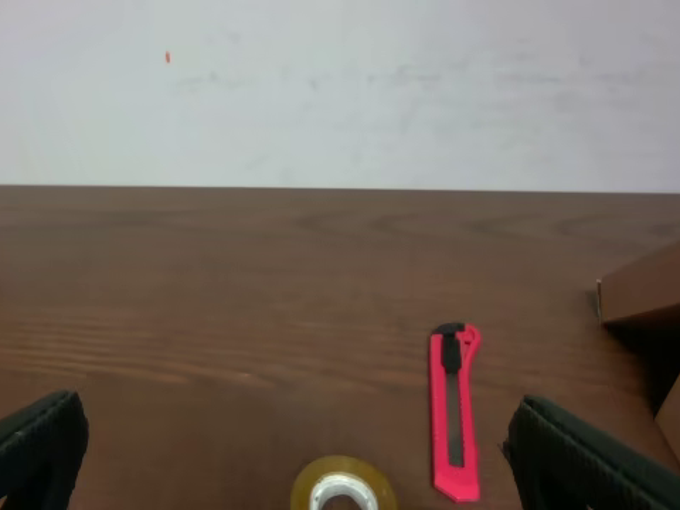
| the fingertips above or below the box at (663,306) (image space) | below |
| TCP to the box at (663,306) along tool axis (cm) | 16.9 |
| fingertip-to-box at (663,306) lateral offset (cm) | right 23.0 |
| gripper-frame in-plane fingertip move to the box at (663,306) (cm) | right 23.0 and down 8.0 |
